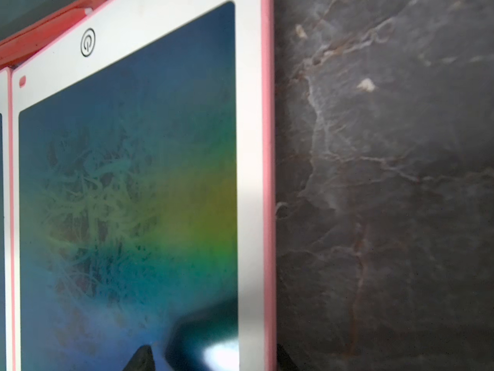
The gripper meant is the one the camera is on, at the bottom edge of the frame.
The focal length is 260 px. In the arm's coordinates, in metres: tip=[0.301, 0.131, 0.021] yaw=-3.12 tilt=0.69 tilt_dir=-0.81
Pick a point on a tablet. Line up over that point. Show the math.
Tablet: pixel (145, 208)
Where the gripper would land: (218, 362)
Error right in the image ≈ -0.034 m
Error up in the image ≈ 0.055 m
Image right, in the arm's axes = (cos(yaw), sin(yaw)) = (cos(-3.12), sin(-3.12)) = (-1.000, -0.022)
Image up, in the arm's axes = (-sin(yaw), cos(yaw)) = (0.022, -1.000)
Move = error right · image right + error up · image up = -0.034 · (-1.000, -0.022) + 0.055 · (0.022, -1.000) = (0.035, -0.054) m
New position = tip + move = (0.301, 0.131) + (0.035, -0.054) = (0.336, 0.077) m
Distance to move = √(0.035² + (-0.054)²) = 0.064 m
Lined up before moving (within 0.02 m)? 0.064 ≥ 0.02, so no
